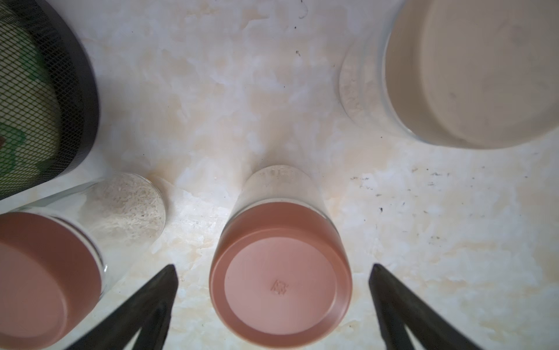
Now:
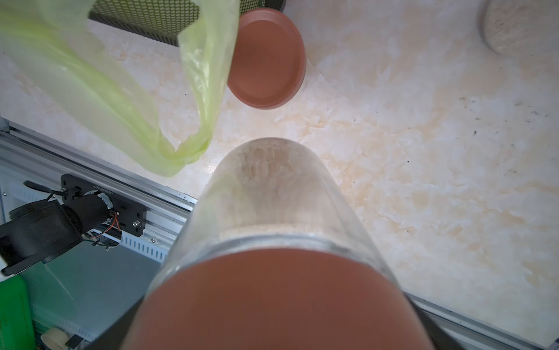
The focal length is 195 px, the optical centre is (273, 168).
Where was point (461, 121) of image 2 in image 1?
[362, 201]
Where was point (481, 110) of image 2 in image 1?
[379, 185]
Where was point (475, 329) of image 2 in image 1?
out of view
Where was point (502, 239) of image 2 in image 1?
[452, 307]
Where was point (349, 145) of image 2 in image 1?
hidden
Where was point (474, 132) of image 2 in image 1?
[380, 209]
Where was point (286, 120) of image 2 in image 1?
[165, 248]
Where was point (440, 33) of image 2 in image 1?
[301, 116]
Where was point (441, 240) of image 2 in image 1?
hidden
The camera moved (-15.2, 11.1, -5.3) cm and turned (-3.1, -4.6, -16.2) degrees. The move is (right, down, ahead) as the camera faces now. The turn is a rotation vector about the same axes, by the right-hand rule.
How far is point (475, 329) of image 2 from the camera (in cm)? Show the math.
In image 1: out of view, so can't triangulate
Depth ≈ 35.2 cm
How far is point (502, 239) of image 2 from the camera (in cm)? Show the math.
In image 1: (452, 307)
Lens distortion: small, but non-square pixels can throw off triangulation
Depth ≈ 29.5 cm
